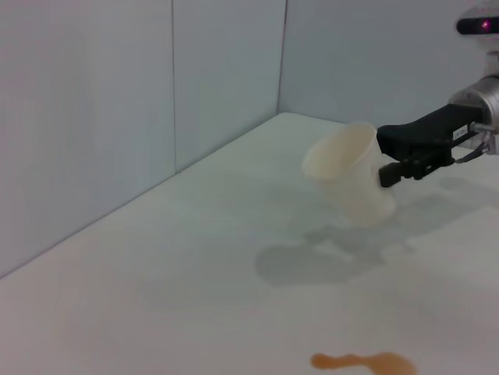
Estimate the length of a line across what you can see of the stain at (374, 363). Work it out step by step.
Actual span ≈ 8.8 cm
Endpoints: (311, 363), (412, 363)
Span in pixels = 412 - 311 = 101 px
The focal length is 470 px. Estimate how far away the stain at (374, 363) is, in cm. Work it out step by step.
Distance = focal length · actual span / span in pixels = 470 · 8.8 / 101 = 41.0 cm
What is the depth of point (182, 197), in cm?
65.4
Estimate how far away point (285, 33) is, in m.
0.945
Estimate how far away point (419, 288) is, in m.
0.508
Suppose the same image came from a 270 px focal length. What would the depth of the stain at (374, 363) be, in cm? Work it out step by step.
Distance = focal length · actual span / span in pixels = 270 · 8.8 / 101 = 23.5 cm
